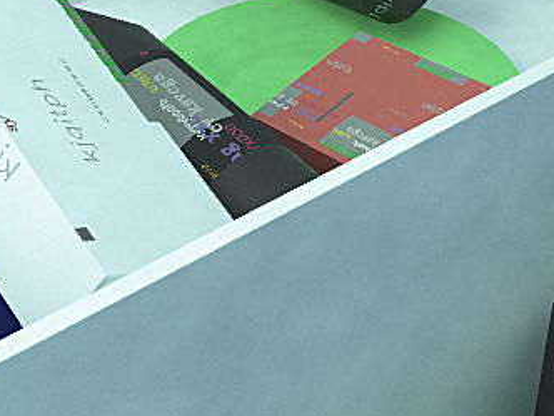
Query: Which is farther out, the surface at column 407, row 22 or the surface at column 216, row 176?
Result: the surface at column 407, row 22
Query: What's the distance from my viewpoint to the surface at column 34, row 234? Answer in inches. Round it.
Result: 17 inches
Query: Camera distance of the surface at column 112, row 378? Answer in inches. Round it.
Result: 13 inches
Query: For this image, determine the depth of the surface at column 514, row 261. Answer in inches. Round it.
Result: 18 inches
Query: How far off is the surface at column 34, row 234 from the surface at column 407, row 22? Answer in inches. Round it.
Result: 15 inches
